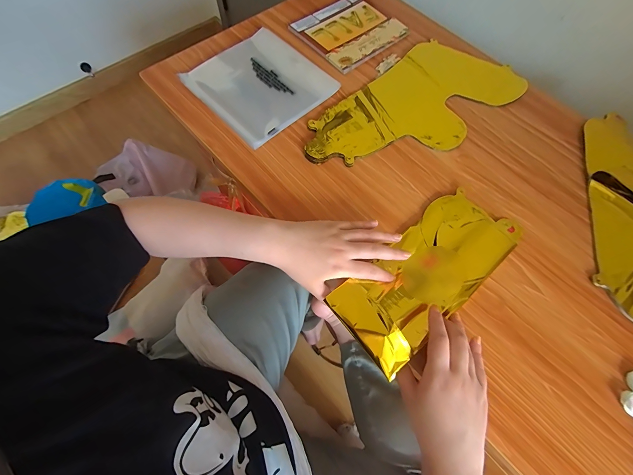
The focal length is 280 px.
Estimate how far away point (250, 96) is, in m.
0.491
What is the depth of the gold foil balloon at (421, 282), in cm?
38.1
